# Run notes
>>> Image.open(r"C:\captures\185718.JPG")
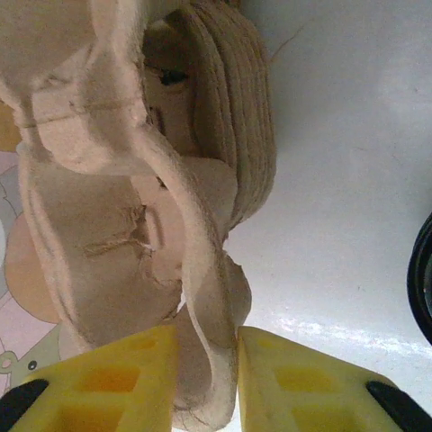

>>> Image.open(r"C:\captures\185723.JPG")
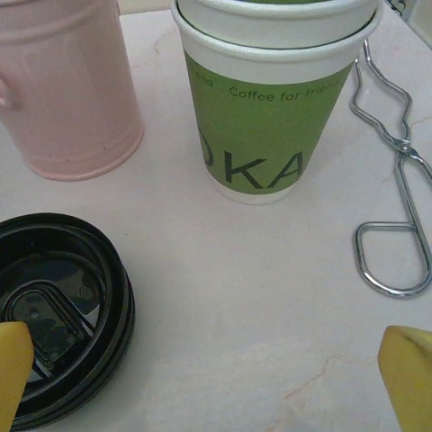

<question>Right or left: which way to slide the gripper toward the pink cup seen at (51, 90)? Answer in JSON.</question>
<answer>{"value": "left"}</answer>
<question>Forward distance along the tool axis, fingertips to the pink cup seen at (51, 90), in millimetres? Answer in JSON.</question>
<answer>{"value_mm": 123}</answer>
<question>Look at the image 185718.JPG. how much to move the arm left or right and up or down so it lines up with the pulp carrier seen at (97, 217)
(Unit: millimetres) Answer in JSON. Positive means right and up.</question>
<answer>{"right_mm": -41, "up_mm": 12}</answer>
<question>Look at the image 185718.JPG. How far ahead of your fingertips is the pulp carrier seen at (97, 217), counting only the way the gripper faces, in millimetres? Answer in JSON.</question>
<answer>{"value_mm": 49}</answer>
